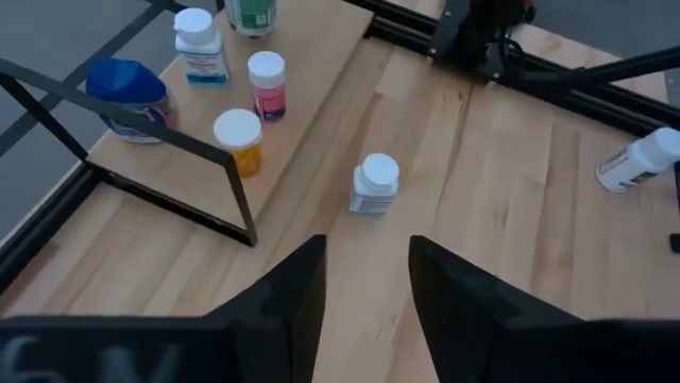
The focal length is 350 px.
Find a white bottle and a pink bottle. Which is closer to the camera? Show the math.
White bottle: pixel (650, 154), depth: about 43.2 cm
Pink bottle: pixel (266, 63), depth: about 35.8 cm
Depths: 35.8 < 43.2
Closer: pink bottle
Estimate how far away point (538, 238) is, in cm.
44.3
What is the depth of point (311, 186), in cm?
43.6
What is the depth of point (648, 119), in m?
0.549
